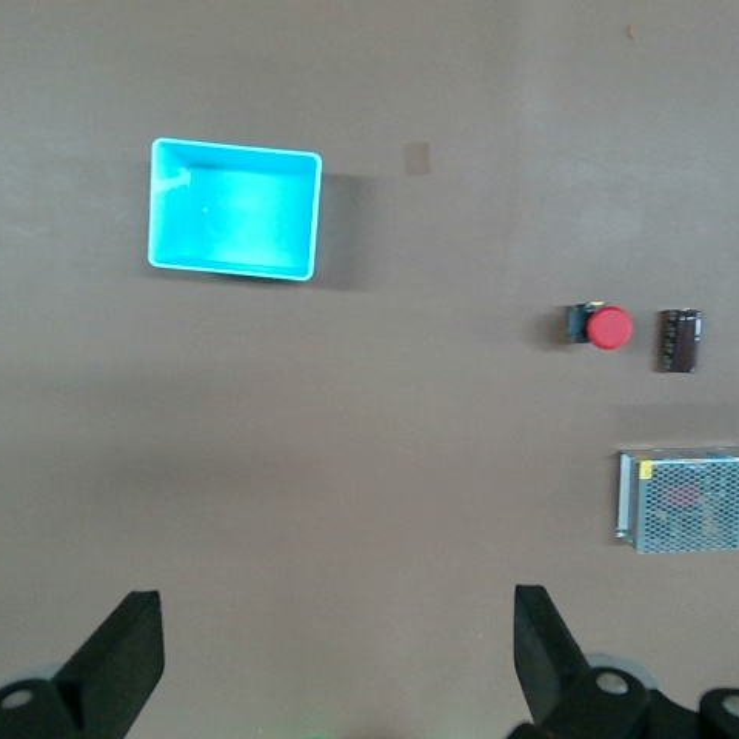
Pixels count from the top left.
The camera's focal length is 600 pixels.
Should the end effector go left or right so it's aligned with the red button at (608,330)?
Right.

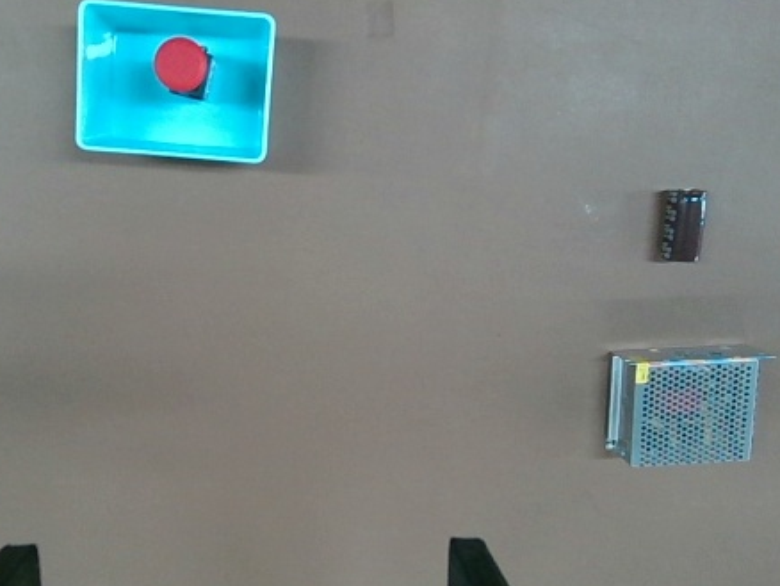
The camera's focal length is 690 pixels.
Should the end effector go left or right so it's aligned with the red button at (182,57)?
Left.

